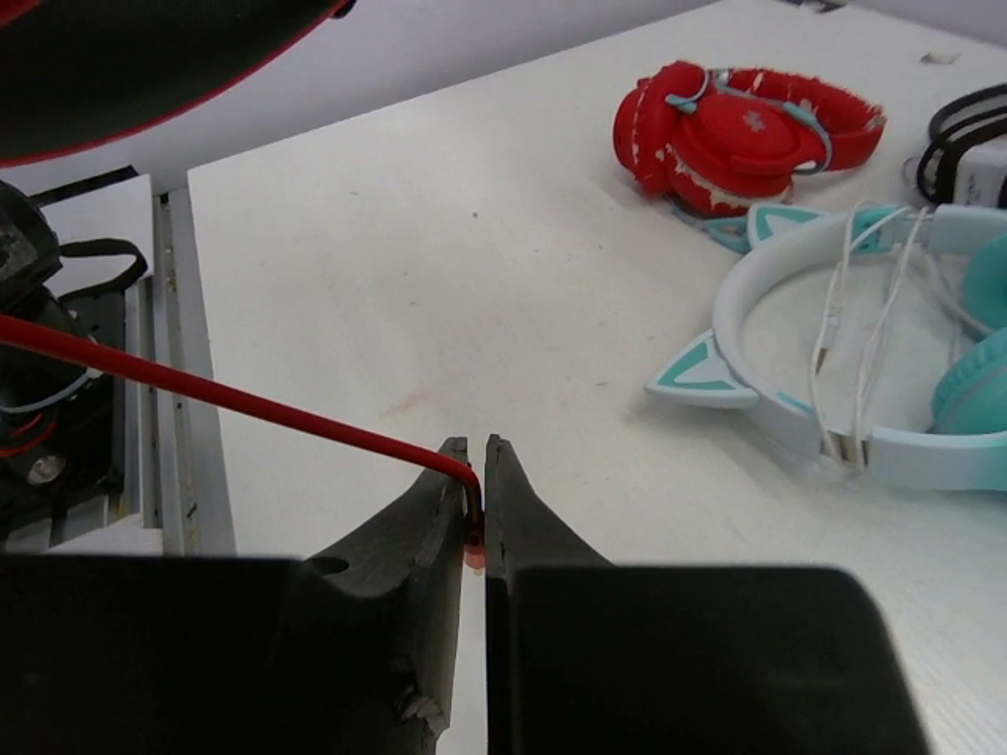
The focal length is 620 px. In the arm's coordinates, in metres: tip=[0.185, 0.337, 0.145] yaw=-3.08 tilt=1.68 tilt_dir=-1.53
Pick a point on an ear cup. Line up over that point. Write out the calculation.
Ear cup: pixel (970, 394)
Going straight down, the gripper lands at: (530, 666)
Error right in the image ≈ 0.181 m
Error up in the image ≈ 0.075 m
Image right, in the arm's axes = (cos(yaw), sin(yaw)) = (cos(-3.08), sin(-3.08)) = (-0.998, -0.062)
Image up, in the arm's axes = (-sin(yaw), cos(yaw)) = (0.062, -0.998)
Move = error right * image right + error up * image up = 0.181 * (-0.998, -0.062) + 0.075 * (0.062, -0.998) = (-0.176, -0.086) m
New position = tip + move = (0.185, 0.337) + (-0.176, -0.086) = (0.009, 0.251) m
Length of the move = sqrt((-0.176)^2 + (-0.086)^2) = 0.196 m
Lined up already (within 0.02 m)? 0.196 >= 0.02, so no
